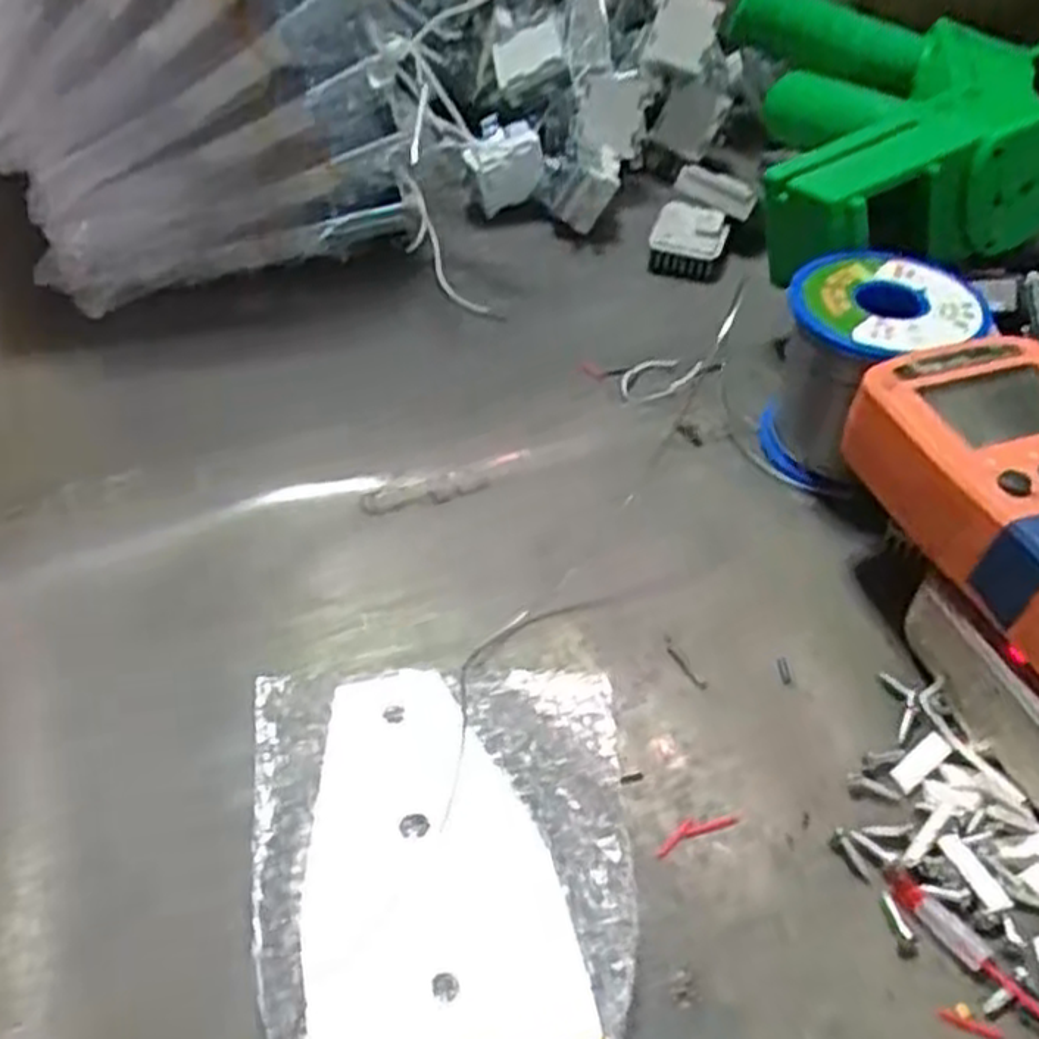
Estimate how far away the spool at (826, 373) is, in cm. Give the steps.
Opposite edges: (951, 273), (769, 465)
Physical span ≈ 9.5 cm
Apparent span = √((951 − 769)² + (465 − 273)²) = 265 px
Focal length ≈ 1020 px
Depth = focal length × physical span / apparent span = 1020 × 9.5 / 265 = 36.6 cm
